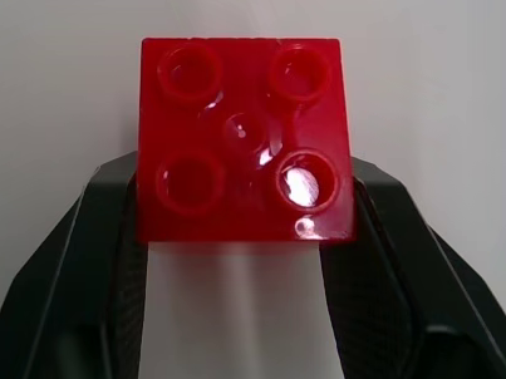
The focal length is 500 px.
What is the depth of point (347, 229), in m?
0.072
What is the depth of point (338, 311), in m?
0.083
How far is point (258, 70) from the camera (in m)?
0.077
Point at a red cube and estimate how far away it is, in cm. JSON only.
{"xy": [244, 139], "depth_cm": 7.5}
